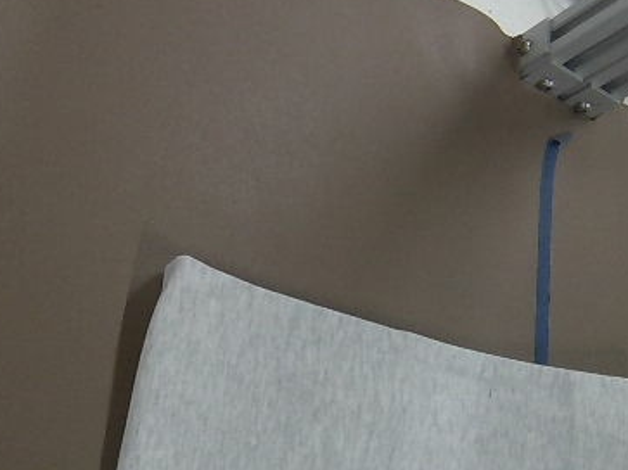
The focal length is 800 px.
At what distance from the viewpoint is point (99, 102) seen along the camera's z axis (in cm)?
34.2

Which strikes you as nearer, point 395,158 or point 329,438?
point 329,438

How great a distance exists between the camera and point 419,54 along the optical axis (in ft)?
1.535

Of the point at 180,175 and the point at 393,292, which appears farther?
the point at 393,292

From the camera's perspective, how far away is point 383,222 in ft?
1.350

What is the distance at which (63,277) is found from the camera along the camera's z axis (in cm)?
30.6

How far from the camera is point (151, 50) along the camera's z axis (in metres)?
0.366

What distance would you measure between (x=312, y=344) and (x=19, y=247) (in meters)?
0.134

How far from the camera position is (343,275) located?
387mm

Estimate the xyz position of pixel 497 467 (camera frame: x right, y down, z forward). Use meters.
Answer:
(0.090, 0.114, 0.399)

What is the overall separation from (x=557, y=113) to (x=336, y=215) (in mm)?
196

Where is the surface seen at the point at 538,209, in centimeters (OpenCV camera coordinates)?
(12.8, -1.4, 48.1)

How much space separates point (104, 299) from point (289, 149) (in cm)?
12.6

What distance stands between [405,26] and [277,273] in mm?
181

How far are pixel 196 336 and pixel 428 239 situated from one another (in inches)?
5.98

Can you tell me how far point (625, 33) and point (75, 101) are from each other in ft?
0.992

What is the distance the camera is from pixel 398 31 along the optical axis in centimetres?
46.4

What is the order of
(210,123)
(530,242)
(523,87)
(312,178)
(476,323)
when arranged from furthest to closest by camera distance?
(523,87)
(530,242)
(476,323)
(312,178)
(210,123)

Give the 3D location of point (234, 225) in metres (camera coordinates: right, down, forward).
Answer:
(-0.036, -0.004, 0.361)

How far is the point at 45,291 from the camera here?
0.987 ft

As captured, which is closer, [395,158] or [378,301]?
[378,301]

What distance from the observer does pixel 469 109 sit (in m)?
0.476

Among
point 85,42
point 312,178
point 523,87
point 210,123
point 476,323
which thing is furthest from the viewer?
point 523,87
